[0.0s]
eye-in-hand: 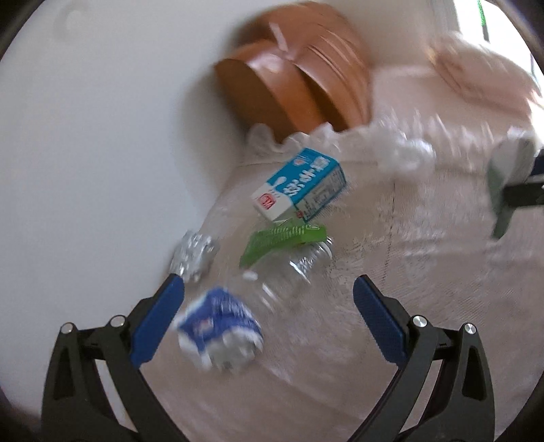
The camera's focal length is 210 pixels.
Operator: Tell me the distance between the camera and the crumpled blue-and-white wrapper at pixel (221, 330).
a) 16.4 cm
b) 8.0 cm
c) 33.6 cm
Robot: a) 16.4 cm
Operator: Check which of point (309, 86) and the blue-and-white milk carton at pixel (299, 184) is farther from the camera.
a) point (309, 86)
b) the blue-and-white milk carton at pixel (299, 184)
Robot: a) point (309, 86)
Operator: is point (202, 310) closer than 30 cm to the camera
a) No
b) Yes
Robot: b) Yes
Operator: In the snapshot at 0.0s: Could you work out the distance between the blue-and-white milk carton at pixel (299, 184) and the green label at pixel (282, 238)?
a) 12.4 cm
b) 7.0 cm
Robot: b) 7.0 cm
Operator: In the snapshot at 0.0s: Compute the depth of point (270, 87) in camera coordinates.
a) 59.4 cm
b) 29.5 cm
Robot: b) 29.5 cm
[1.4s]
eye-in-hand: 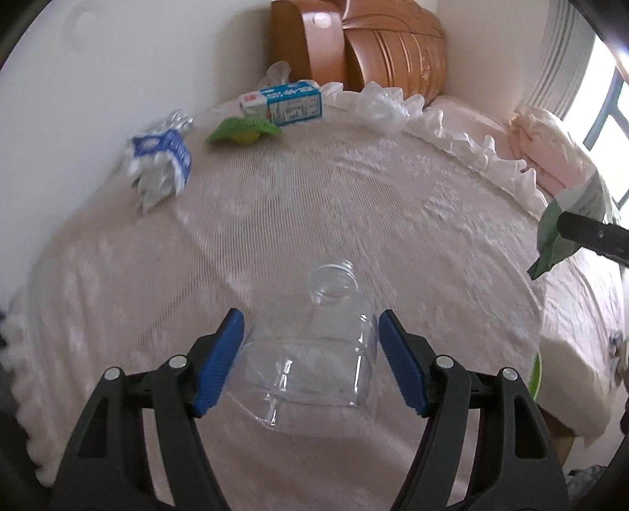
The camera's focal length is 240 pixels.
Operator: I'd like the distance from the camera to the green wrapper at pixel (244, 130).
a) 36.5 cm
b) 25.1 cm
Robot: b) 25.1 cm
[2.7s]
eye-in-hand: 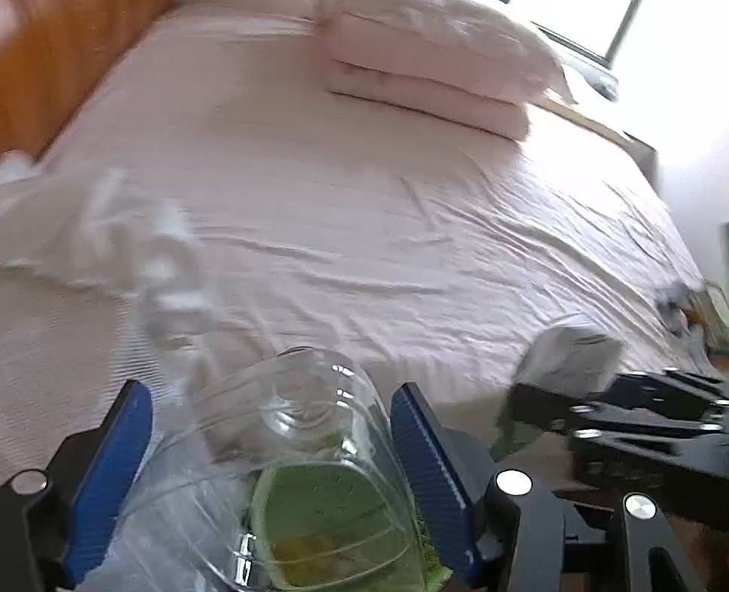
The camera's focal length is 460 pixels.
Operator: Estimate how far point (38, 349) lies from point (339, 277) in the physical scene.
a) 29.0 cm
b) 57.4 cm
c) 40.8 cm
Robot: b) 57.4 cm
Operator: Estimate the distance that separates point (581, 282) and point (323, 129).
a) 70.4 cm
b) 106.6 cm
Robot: a) 70.4 cm
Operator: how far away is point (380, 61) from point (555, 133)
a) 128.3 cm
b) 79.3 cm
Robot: b) 79.3 cm
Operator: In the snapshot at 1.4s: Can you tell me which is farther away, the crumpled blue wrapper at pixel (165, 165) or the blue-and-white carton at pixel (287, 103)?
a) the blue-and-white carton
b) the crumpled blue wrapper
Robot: a) the blue-and-white carton
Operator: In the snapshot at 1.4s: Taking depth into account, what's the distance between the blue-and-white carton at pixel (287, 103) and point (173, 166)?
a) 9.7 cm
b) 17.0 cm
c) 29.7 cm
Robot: b) 17.0 cm
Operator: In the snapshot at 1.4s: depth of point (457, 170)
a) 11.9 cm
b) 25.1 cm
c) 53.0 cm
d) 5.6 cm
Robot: b) 25.1 cm
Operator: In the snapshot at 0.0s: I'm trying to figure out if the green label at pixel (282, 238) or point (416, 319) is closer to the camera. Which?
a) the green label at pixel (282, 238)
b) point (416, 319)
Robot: b) point (416, 319)
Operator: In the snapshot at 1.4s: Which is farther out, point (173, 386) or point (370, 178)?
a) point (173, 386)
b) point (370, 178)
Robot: b) point (370, 178)
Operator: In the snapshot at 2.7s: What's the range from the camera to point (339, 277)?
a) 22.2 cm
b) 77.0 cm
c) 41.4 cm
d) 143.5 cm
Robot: b) 77.0 cm
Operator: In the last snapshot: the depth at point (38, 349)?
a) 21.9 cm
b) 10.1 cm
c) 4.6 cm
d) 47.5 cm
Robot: a) 21.9 cm
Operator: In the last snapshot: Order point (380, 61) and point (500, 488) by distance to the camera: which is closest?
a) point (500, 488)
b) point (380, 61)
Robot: a) point (500, 488)
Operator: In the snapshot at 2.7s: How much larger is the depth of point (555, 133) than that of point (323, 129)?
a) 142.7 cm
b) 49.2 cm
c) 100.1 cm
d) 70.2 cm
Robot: b) 49.2 cm
